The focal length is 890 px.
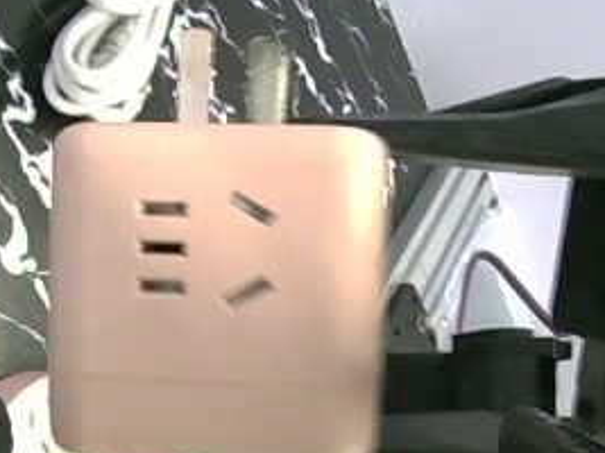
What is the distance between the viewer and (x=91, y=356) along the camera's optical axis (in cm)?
14.3

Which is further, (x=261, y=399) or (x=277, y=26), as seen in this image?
(x=277, y=26)

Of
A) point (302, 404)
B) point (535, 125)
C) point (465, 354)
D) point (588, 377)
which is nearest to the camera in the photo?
point (302, 404)

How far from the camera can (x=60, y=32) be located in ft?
1.476

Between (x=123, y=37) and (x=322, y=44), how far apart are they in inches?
9.82

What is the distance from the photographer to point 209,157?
144 mm

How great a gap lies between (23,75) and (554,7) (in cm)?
48.1

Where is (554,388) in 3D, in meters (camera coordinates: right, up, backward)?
(0.154, -0.099, -0.540)

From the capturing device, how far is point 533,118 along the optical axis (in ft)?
0.537

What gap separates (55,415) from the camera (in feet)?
0.479

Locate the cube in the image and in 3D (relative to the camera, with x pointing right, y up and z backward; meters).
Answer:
(220, 288), at (-0.013, -0.010, -0.142)

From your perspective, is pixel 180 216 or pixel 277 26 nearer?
pixel 180 216

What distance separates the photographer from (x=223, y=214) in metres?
0.143

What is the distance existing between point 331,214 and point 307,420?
34mm

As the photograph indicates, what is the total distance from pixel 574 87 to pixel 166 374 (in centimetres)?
12.5

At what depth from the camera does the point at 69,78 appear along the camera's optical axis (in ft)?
1.371

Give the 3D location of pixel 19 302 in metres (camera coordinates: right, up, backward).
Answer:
(-0.132, -0.035, -0.406)

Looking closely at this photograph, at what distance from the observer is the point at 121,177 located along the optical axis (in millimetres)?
144
